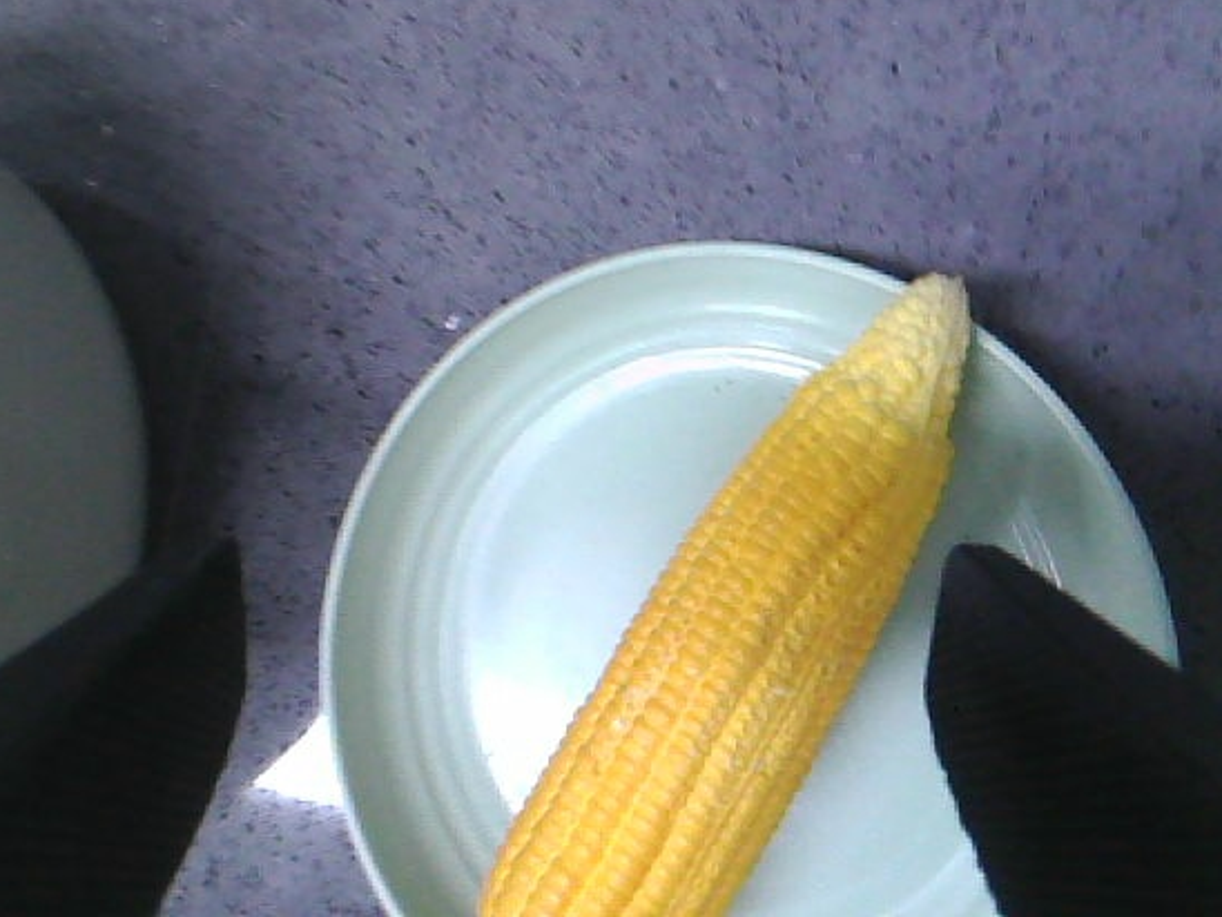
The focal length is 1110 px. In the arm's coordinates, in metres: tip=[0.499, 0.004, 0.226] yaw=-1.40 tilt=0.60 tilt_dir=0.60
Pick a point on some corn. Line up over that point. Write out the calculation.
Corn: at (665, 793)
Where the gripper would land: (731, 589)
Error right in the picture ≈ -0.011 m
Error up in the picture ≈ -0.037 m
Picture right, in the arm's axes = (cos(yaw), sin(yaw)) = (cos(-1.40), sin(-1.40)) = (0.170, -0.985)
Picture up, in the arm's axes = (-sin(yaw), cos(yaw)) = (0.985, 0.170)
Move = error right * picture right + error up * picture up = -0.011 * (0.170, -0.985) + (-0.037) * (0.985, 0.170) = (-0.038, 0.005) m
Goal = tip + move = (0.499, 0.004) + (-0.038, 0.005) = (0.461, 0.009) m
Length of the move = sqrt((-0.038)^2 + 0.005^2) = 0.038 m
Lined up before the move (within 0.02 m)? 0.038 >= 0.02, so no
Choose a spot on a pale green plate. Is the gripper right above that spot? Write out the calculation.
Pale green plate: at (531, 491)
Where the gripper would land: (731, 589)
Error right in the picture ≈ -0.060 m
Error up in the picture ≈ 0.022 m
Picture right, in the arm's axes = (cos(yaw), sin(yaw)) = (cos(-1.40), sin(-1.40)) = (0.170, -0.985)
Picture up, in the arm's axes = (-sin(yaw), cos(yaw)) = (0.985, 0.170)
Move = error right * picture right + error up * picture up = -0.060 * (0.170, -0.985) + 0.022 * (0.985, 0.170) = (0.011, 0.063) m
Goal = tip + move = (0.499, 0.004) + (0.011, 0.063) = (0.510, 0.067) m
Length of the move = sqrt(0.011^2 + 0.063^2) = 0.064 m
Lined up (within 0.02 m)? 0.064 >= 0.02, so no
